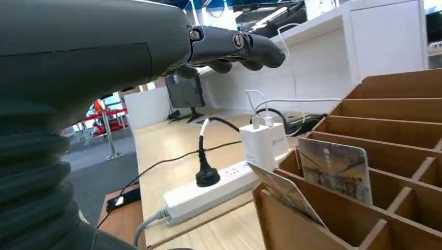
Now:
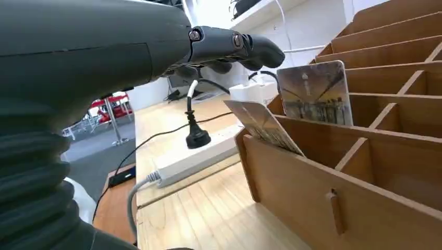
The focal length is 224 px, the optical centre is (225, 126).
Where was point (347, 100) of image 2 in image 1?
[367, 182]
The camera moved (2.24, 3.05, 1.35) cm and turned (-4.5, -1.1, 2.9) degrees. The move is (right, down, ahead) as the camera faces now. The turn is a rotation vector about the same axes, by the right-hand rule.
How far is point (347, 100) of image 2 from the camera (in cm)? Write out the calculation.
In image 1: (367, 182)
Lens distortion: small
With the camera's turn undone = (367, 182) rotated by (4.5, 1.1, -2.9) degrees = (373, 157)
Parallax in y = 157 − 100 = 57 px
Pixels from centre = 157 − 126 = 31 px
Depth = (focal length × move down − pixels from centre × move ahead) ÷ parallax = (224 × 3.05 − 31 × 1.35) ÷ 57 = (683.2 − 41.85) ÷ 57 = 641.35 ÷ 57 = 11.3 cm
